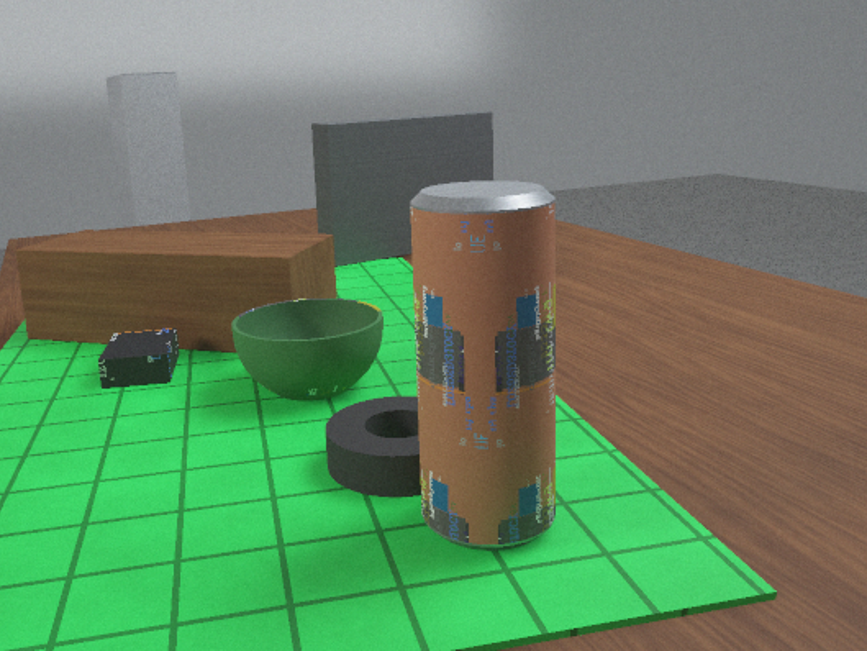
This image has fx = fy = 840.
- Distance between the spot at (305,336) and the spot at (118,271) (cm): 14.7
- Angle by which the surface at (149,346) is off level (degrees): 1
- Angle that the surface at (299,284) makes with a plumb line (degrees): 0
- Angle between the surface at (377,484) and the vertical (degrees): 0
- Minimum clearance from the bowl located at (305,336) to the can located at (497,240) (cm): 10.8
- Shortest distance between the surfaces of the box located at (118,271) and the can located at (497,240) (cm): 20.7
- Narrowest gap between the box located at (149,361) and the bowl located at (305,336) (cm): 4.8
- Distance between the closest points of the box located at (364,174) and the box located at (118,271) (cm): 17.4
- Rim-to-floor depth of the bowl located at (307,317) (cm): 3.4
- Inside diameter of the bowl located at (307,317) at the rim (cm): 8.2
